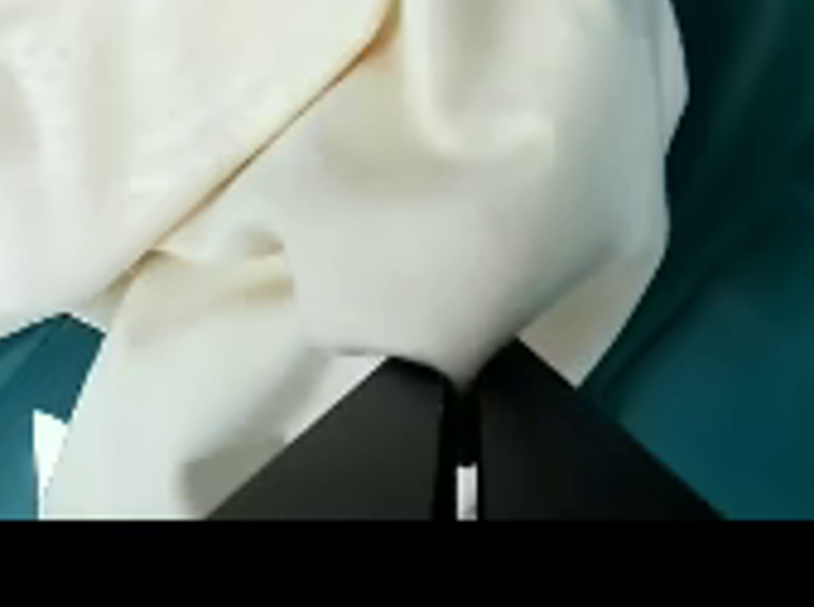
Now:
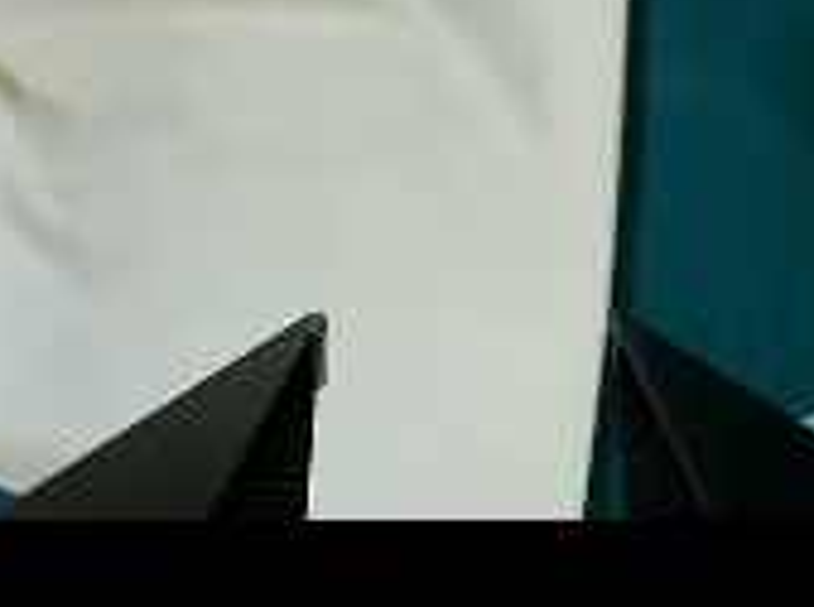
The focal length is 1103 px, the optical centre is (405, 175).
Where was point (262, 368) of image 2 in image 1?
on the gripper
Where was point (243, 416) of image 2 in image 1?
on the gripper
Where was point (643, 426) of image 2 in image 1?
on the gripper
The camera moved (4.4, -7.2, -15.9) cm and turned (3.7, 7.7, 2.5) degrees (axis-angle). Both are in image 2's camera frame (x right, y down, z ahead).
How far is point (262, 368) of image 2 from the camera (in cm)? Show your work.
In image 1: it moves with the camera, so can't triangulate
Depth ~ 14.3 cm
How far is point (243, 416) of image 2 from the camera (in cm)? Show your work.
In image 1: it moves with the camera, so can't triangulate
Depth ~ 12.8 cm
